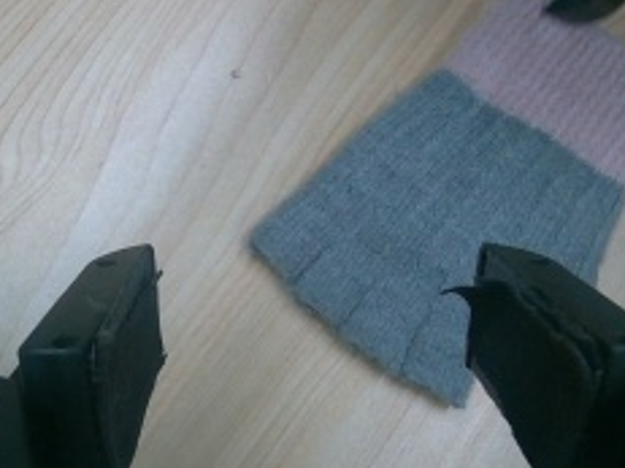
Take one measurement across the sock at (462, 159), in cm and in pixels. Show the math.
Actual span ~ 8.3 cm
Edges: (401, 95), (560, 262)
Apparent span = sqrt((560 - 401)**2 + (262 - 95)**2) = 231 px
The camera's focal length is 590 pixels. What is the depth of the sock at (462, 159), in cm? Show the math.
Depth = focal length * actual span / apparent span = 590 * 8.3 / 231 = 21.2 cm
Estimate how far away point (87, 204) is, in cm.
21.2
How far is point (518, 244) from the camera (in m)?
0.208
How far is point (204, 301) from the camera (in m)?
0.206
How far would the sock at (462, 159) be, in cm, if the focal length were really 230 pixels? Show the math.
Depth = focal length * actual span / apparent span = 230 * 8.3 / 231 = 8.3 cm
